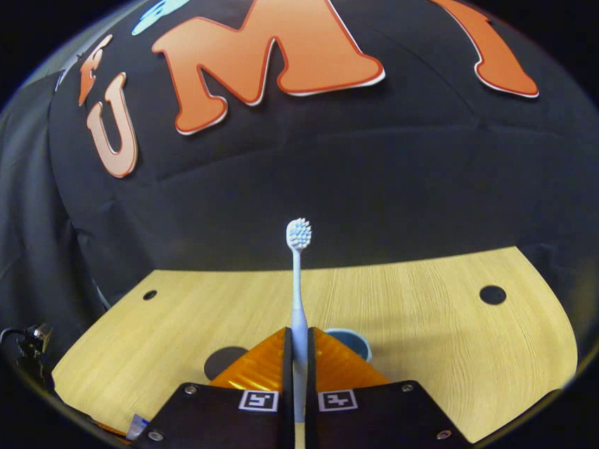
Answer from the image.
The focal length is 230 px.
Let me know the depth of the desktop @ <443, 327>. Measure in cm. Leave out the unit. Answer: 24.7
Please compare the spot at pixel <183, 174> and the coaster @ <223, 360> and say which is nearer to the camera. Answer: coaster @ <223, 360>
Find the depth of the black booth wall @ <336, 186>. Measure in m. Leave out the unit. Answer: 0.359
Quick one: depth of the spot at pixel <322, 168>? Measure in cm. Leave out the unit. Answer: 34.6
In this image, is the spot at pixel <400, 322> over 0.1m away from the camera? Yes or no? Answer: yes
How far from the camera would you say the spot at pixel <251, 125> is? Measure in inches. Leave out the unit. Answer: 12.8
